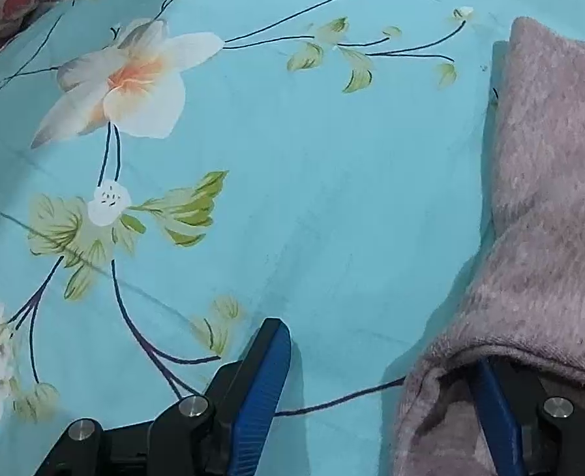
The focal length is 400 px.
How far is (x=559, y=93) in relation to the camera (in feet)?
0.488

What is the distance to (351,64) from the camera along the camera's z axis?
0.182m

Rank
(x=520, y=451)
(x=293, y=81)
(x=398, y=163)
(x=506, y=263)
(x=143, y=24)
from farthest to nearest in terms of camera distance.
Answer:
(x=143, y=24)
(x=293, y=81)
(x=398, y=163)
(x=506, y=263)
(x=520, y=451)

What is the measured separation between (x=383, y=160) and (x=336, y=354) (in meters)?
0.078

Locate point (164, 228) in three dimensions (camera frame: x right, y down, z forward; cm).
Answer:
(-4.8, -0.3, 14.4)

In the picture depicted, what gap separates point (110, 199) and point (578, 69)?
227 mm

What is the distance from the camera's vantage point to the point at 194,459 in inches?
2.71

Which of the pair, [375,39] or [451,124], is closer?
[451,124]

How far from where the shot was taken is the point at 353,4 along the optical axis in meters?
0.206

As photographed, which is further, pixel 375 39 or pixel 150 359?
pixel 375 39

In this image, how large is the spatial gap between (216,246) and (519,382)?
0.104m

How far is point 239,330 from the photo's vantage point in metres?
0.125

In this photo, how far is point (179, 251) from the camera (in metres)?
0.139

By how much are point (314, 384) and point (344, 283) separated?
3.5 centimetres

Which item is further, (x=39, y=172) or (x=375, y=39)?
(x=375, y=39)

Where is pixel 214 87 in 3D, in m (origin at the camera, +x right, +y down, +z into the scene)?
(-0.039, -0.070, 0.181)

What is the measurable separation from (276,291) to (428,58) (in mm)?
140

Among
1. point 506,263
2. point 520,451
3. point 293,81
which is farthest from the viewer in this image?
point 293,81

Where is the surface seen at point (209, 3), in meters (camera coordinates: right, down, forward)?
(-0.059, -0.144, 0.220)

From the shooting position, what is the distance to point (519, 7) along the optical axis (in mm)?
205

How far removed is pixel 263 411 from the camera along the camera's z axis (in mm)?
94

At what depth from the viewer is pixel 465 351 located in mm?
97

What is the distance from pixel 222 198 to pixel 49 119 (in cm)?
11.6
